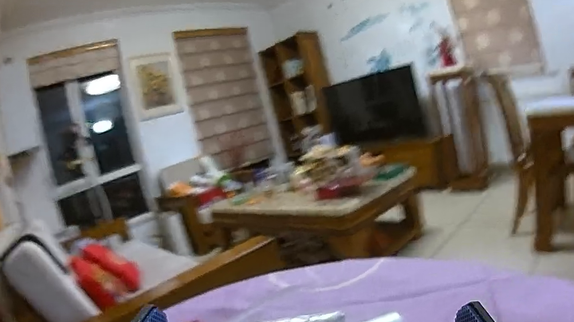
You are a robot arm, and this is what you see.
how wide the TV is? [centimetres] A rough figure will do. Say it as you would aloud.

Seventy-three centimetres

